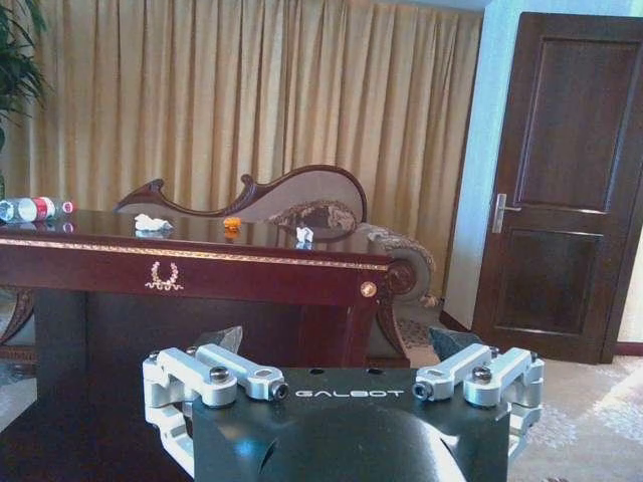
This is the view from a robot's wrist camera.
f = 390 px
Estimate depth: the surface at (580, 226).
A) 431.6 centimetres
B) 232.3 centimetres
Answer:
B) 232.3 centimetres
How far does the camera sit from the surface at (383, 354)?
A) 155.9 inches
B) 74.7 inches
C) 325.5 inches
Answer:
B) 74.7 inches
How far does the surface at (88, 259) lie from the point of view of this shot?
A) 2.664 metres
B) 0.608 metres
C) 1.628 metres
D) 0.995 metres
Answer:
D) 0.995 metres
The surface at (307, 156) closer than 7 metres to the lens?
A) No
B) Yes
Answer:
B) Yes
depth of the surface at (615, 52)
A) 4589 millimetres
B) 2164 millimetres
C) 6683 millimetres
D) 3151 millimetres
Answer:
B) 2164 millimetres
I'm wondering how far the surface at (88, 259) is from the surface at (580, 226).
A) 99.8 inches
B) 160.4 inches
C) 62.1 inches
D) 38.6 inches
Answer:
A) 99.8 inches
